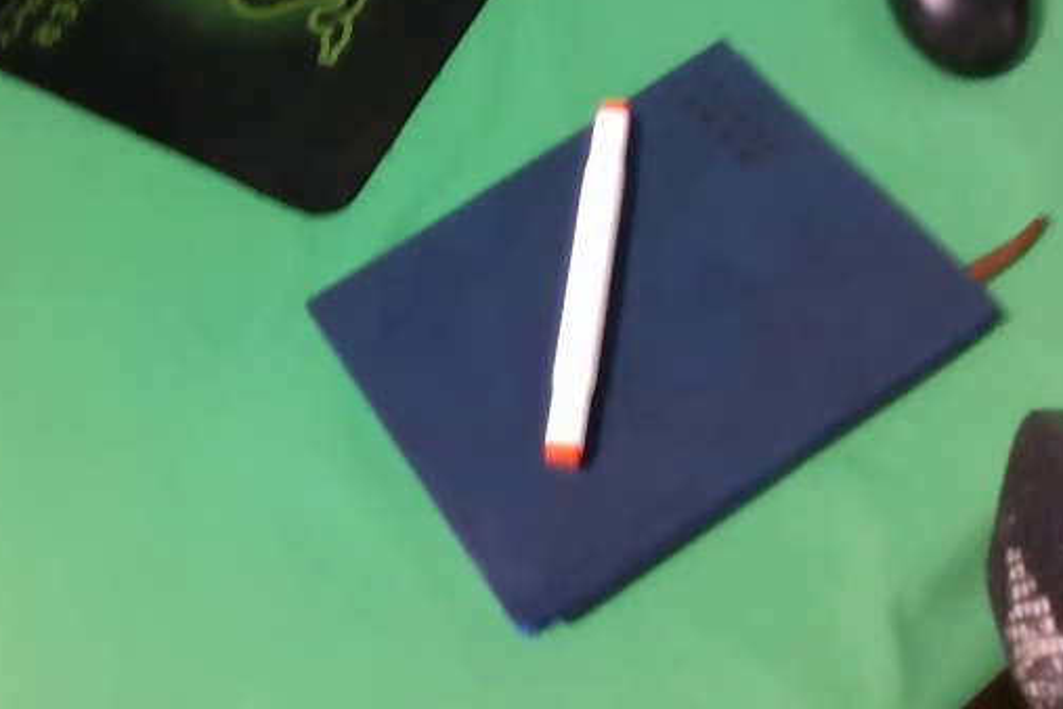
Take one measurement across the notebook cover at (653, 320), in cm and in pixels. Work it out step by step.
Actual size ≈ 20.8 cm
Edges: (419, 475), (866, 180)
Size in pixels = √((866 − 419)² + (475 − 180)²) = 536 px
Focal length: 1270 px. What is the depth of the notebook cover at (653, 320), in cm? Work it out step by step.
Depth = focal length × actual size ÷ size in pixels = 1270 × 20.8 ÷ 536 = 49.3 cm
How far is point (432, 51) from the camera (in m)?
0.579
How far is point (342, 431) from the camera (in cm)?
49.6
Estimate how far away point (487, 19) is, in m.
0.583
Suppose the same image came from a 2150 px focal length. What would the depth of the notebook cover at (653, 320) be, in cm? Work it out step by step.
Depth = focal length × actual size ÷ size in pixels = 2150 × 20.8 ÷ 536 = 83.4 cm
